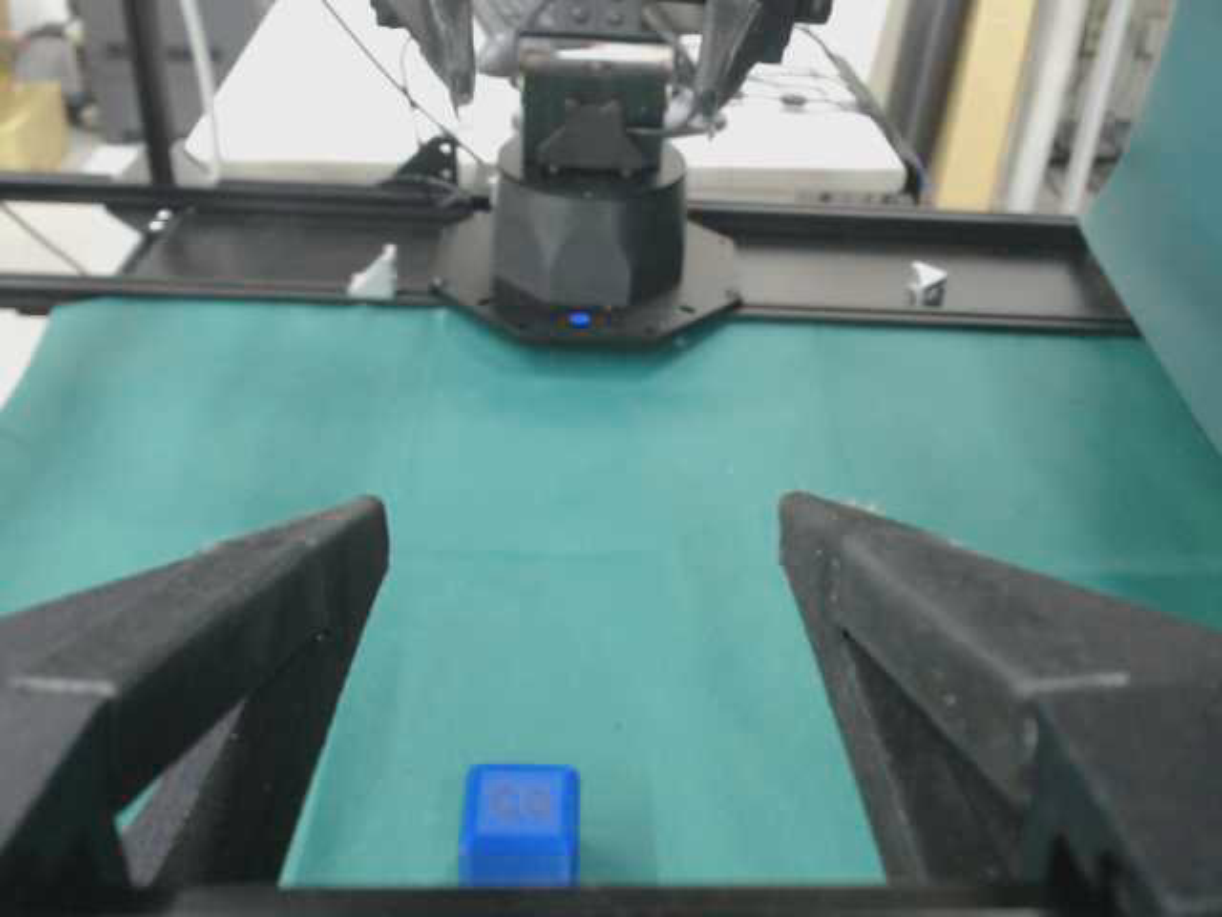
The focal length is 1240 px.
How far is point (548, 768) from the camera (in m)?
0.427
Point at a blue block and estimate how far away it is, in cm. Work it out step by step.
Pixel: (524, 807)
Edge pixels: (463, 825), (577, 825)
Apparent size = 577 - 463 = 114 px
Real size ≈ 3.8 cm
Depth = focal length × real size / apparent size = 1240 × 3.8 / 114 = 41.3 cm
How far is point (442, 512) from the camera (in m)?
0.601
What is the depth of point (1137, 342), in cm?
78.4
